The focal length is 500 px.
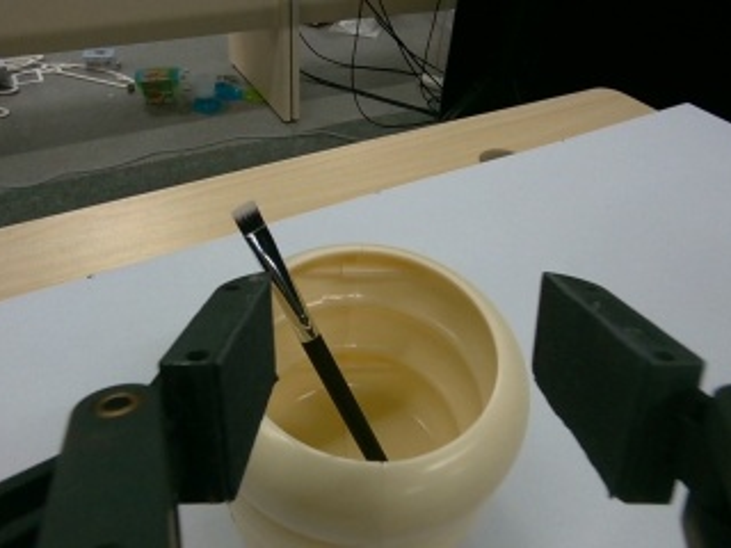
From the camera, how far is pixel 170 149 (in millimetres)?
1638

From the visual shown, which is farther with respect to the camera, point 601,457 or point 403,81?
point 403,81

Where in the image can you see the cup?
(419, 455)

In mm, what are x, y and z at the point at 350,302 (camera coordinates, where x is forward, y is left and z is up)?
(197, 6, -11)

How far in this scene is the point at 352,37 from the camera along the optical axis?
2418 mm

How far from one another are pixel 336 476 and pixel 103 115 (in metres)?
1.979

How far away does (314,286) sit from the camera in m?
0.188

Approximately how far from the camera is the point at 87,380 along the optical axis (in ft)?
0.799

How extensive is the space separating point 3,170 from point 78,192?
273mm

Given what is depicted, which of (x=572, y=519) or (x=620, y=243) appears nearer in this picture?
(x=572, y=519)

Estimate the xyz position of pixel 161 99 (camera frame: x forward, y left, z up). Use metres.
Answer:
(1.868, 0.773, 0.662)

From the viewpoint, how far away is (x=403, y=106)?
1947 millimetres

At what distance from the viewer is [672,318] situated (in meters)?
0.306

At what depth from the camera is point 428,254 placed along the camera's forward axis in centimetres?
33.0

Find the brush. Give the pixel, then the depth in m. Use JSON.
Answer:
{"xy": [309, 336], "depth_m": 0.166}

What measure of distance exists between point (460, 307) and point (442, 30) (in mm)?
1920

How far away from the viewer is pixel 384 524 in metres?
0.125

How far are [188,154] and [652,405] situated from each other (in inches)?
67.92

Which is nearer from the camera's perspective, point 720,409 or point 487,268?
point 720,409
